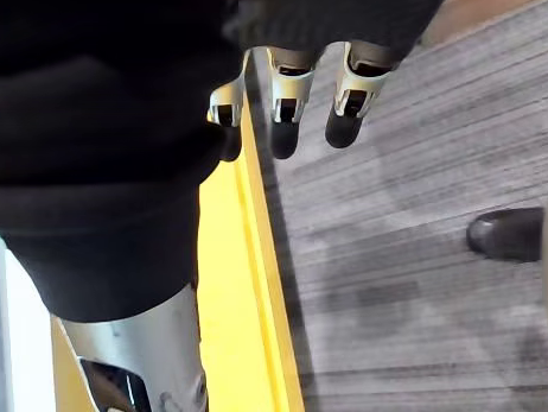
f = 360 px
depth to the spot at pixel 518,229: 544 mm
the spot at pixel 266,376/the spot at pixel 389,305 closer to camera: the spot at pixel 266,376
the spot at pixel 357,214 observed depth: 644 mm
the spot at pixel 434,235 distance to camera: 593 mm
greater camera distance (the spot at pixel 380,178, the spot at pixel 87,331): the spot at pixel 380,178
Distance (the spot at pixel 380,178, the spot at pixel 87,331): 621 mm
